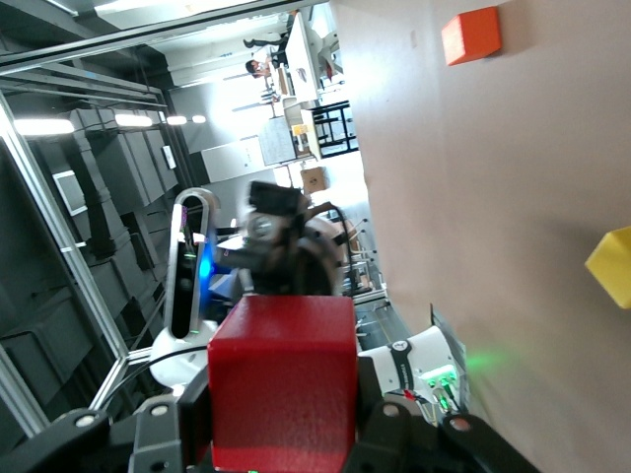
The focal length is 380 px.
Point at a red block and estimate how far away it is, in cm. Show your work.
Location: (283, 352)
Endpoints: (210, 384), (356, 384)
Size in the image = 356 - 210 = 146 px
Real size ~ 4.9 cm
Distance from the camera = focal length * real size / size in the image = 380 * 4.9 / 146 = 12.8 cm
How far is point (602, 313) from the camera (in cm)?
39.8
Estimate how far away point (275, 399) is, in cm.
12.7
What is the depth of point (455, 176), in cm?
67.1
